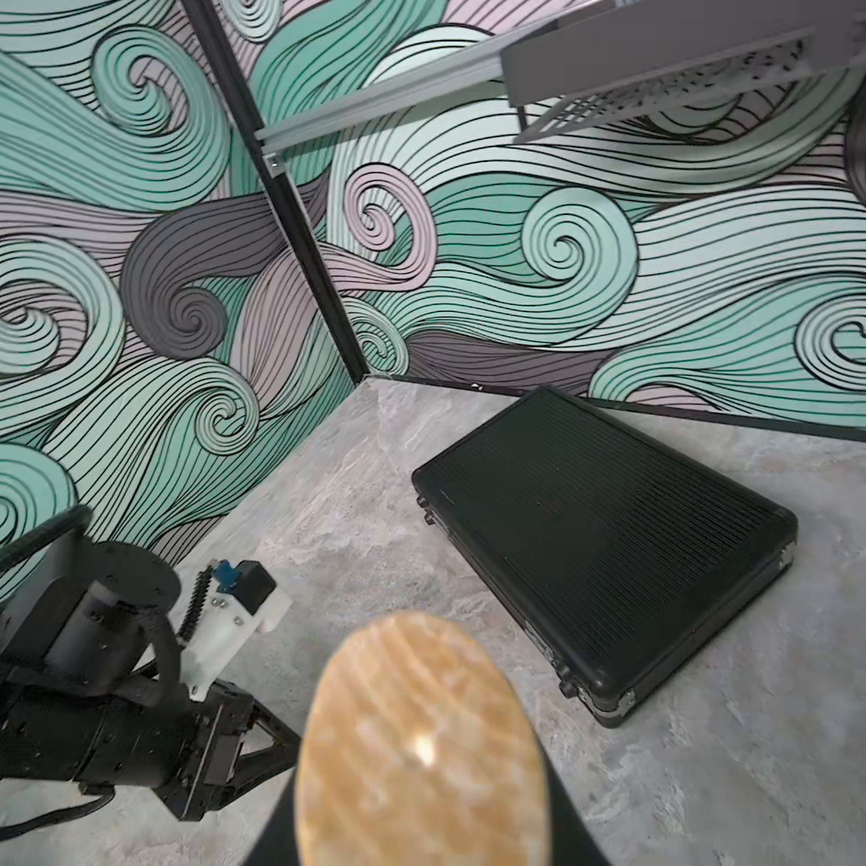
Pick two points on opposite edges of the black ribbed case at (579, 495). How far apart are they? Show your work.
Physical size ~ 30.0 cm
Edge pixels: (502, 412), (710, 637)
Size in the image = sqrt((710 - 502)**2 + (637 - 412)**2) = 306 px
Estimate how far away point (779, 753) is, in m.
0.330
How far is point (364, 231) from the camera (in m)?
0.787
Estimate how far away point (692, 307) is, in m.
0.559
